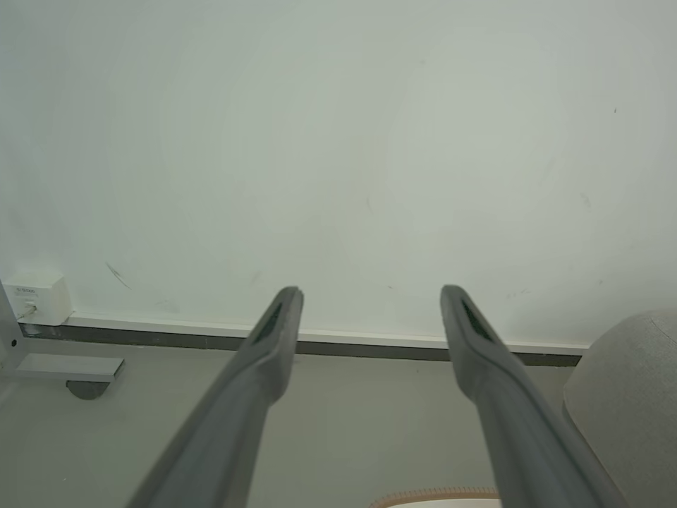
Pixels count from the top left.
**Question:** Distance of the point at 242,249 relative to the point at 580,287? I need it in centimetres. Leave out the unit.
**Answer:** 74.3

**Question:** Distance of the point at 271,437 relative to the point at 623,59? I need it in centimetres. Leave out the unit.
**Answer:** 88.4

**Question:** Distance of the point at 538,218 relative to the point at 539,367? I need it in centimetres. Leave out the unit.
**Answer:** 40.7

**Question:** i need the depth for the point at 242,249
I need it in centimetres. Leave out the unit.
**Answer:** 67.6

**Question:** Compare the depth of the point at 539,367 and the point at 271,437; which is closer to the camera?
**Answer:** point at 271,437

